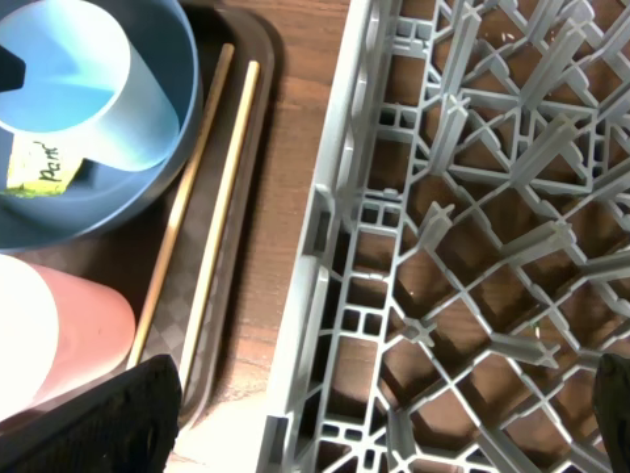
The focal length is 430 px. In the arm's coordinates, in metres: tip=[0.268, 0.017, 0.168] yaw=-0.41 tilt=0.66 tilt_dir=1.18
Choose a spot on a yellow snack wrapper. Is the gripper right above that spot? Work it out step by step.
Yellow snack wrapper: pixel (45, 163)
Going straight down, the gripper lands at: (381, 355)
Error right in the image ≈ -0.222 m
Error up in the image ≈ 0.118 m
Image right, in the arm's axes = (cos(yaw), sin(yaw)) = (cos(-0.41), sin(-0.41)) = (0.917, -0.399)
Image up, in the arm's axes = (-sin(yaw), cos(yaw)) = (0.399, 0.917)
Move = error right × image right + error up × image up = -0.222 × (0.917, -0.399) + 0.118 × (0.399, 0.917) = (-0.156, 0.197) m
New position = tip + move = (0.268, 0.017) + (-0.156, 0.197) = (0.112, 0.214) m
Length of the move = √((-0.156)² + 0.197²) = 0.251 m
Lined up (within 0.02 m)? 0.251 ≥ 0.02, so no
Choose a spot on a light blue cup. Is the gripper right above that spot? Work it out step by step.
Light blue cup: pixel (54, 33)
Going straight down, the gripper lands at: (381, 355)
Error right in the image ≈ -0.176 m
Error up in the image ≈ 0.167 m
Image right, in the arm's axes = (cos(yaw), sin(yaw)) = (cos(-0.41), sin(-0.41)) = (0.917, -0.399)
Image up, in the arm's axes = (-sin(yaw), cos(yaw)) = (0.399, 0.917)
Move = error right × image right + error up × image up = -0.176 × (0.917, -0.399) + 0.167 × (0.399, 0.917) = (-0.095, 0.223) m
New position = tip + move = (0.268, 0.017) + (-0.095, 0.223) = (0.173, 0.240) m
Length of the move = √((-0.095)² + 0.223²) = 0.242 m
Lined up (within 0.02 m)? 0.242 ≥ 0.02, so no
